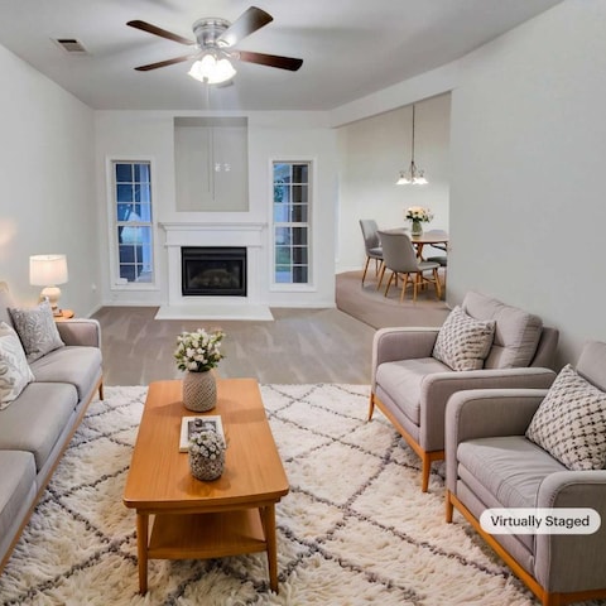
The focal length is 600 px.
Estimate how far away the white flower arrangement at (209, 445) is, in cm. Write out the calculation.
Endpoints: (188, 446), (226, 446)
Actual size ≈ 15.2 cm
Size in the image = 226 - 188 = 38 px
Depth = focal length * actual size / size in the image = 600 * 15.2 / 38 = 240.0 cm
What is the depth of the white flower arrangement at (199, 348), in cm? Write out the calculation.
Endpoints: (174, 352), (223, 352)
Actual size ≈ 25.7 cm
Size in the image = 223 - 174 = 49 px
Depth = focal length * actual size / size in the image = 600 * 25.7 / 49 = 314.7 cm
